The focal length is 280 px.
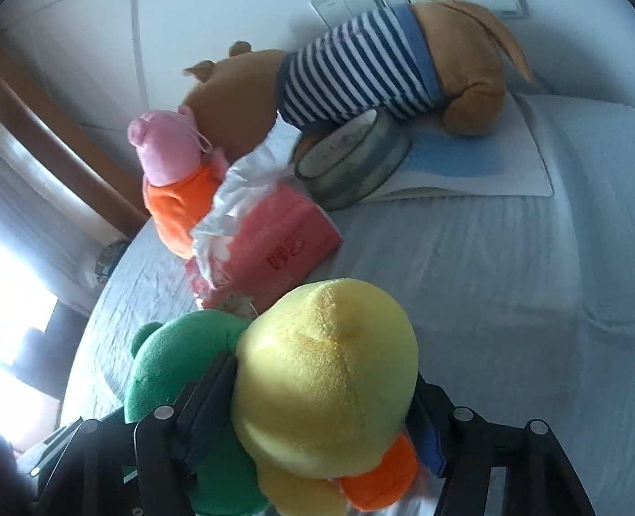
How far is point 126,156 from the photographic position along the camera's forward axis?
23.35 inches

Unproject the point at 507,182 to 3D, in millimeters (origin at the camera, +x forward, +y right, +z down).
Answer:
(173, 145, -61)

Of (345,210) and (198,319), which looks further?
(345,210)

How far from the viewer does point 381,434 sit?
7.5 cm

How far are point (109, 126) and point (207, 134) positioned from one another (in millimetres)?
534

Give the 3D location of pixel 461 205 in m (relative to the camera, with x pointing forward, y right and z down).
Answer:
(0.184, 0.105, -0.040)

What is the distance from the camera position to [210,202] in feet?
0.927

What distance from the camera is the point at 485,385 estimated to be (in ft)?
0.372

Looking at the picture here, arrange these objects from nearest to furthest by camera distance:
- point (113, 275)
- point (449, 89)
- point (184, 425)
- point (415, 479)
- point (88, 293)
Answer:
point (184, 425)
point (415, 479)
point (449, 89)
point (113, 275)
point (88, 293)

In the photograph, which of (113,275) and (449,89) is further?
(113,275)

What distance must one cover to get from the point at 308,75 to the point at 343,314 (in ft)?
0.782

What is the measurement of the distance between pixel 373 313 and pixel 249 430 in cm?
6.1

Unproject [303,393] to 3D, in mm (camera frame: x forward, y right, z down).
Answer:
(79, -4, 42)

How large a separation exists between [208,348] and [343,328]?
0.071m

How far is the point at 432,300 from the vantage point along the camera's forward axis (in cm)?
15.6

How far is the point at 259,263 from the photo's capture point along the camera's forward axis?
187 mm

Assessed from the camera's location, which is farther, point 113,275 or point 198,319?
point 113,275

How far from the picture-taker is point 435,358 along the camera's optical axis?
5.36 inches

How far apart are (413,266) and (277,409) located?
130mm

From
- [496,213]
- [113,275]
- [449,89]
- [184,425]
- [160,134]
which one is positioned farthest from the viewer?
[113,275]

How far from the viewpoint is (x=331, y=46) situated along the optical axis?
8.08 inches

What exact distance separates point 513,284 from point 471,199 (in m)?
0.076

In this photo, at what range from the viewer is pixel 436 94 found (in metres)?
0.202
